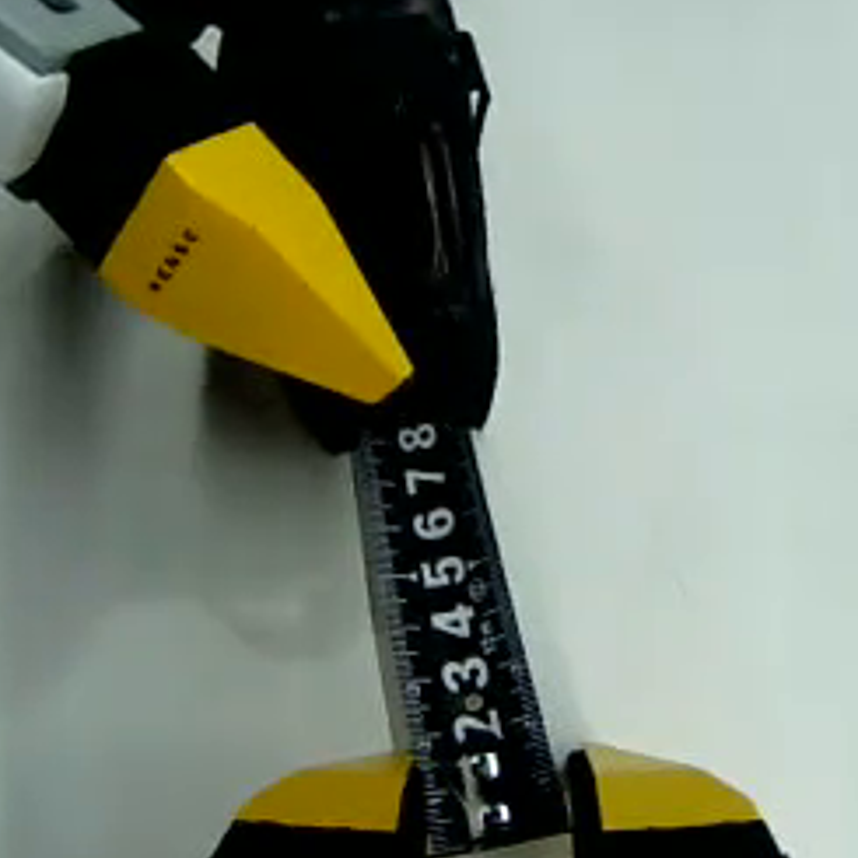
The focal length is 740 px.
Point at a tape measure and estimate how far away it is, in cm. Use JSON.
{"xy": [460, 684], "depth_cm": 11.7}
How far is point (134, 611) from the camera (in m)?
0.143
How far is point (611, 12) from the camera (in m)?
0.249
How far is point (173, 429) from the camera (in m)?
0.166
